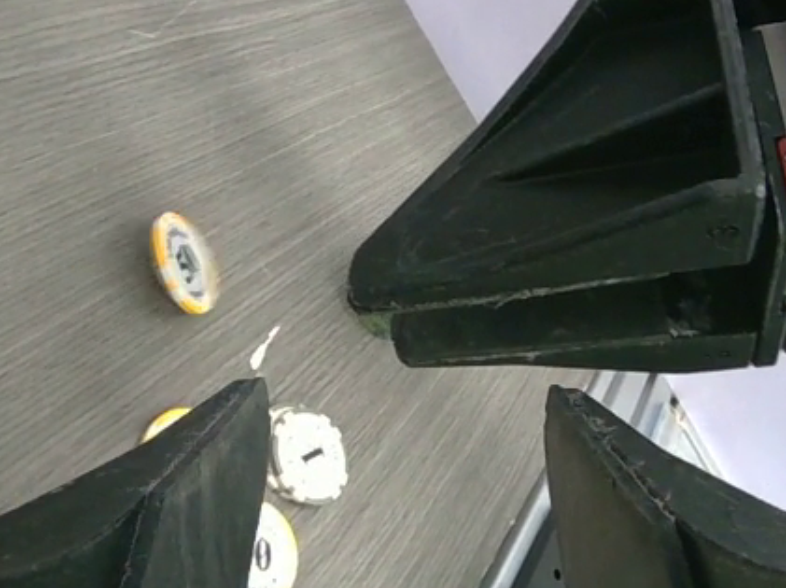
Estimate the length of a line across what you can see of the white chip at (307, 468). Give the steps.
Real size ≈ 3.7 cm
Edges: (306, 502), (311, 413)
Size in the image = √((311 − 306)² + (502 − 413)²) = 89 px
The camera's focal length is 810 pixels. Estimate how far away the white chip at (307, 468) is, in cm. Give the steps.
Distance = focal length × real size ÷ size in the image = 810 × 3.7 ÷ 89 = 33.7 cm
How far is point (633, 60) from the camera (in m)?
0.158
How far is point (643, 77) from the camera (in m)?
0.154
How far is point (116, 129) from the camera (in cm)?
31.7
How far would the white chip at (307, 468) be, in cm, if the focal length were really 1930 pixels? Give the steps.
Distance = focal length × real size ÷ size in the image = 1930 × 3.7 ÷ 89 = 80.2 cm
